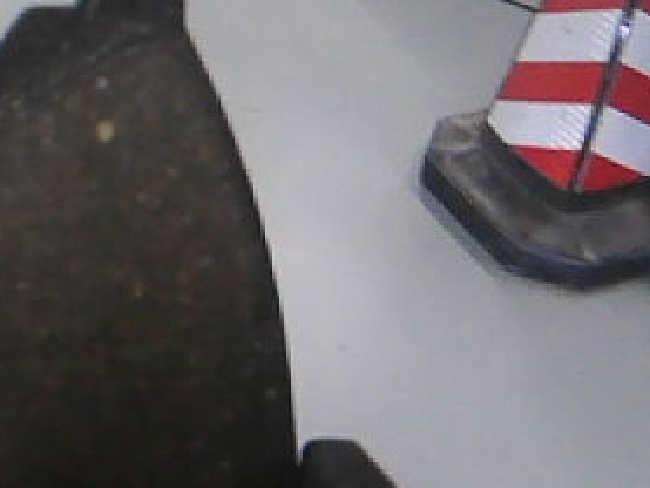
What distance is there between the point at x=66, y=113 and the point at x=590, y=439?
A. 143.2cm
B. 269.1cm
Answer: A
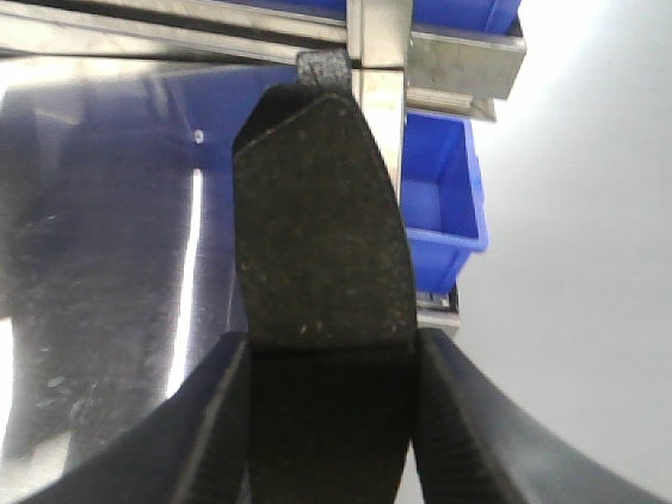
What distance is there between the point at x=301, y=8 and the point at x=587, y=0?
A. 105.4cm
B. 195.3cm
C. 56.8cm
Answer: B
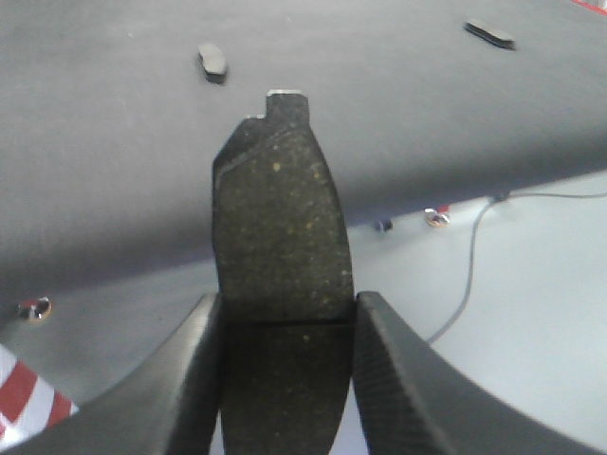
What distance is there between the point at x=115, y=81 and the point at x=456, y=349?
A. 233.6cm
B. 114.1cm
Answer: B
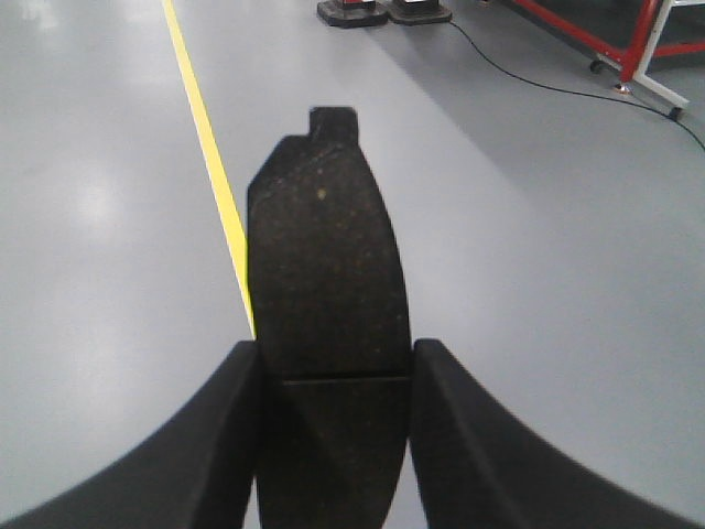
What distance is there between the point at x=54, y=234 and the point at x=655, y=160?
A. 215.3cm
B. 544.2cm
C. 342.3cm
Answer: A
